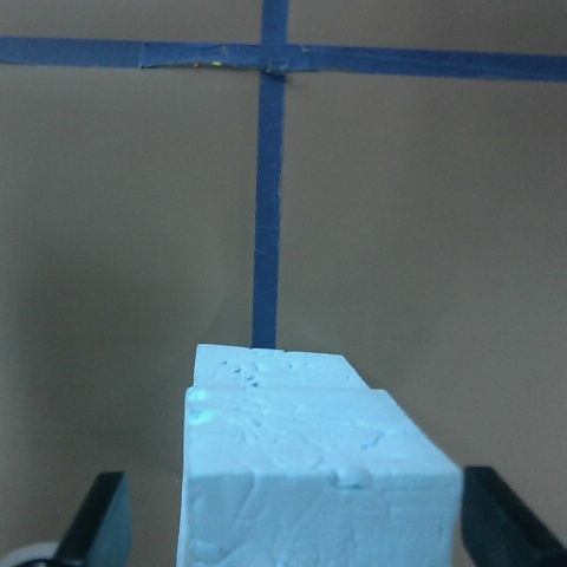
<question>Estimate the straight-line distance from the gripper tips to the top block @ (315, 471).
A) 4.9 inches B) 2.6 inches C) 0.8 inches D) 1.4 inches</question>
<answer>D)</answer>
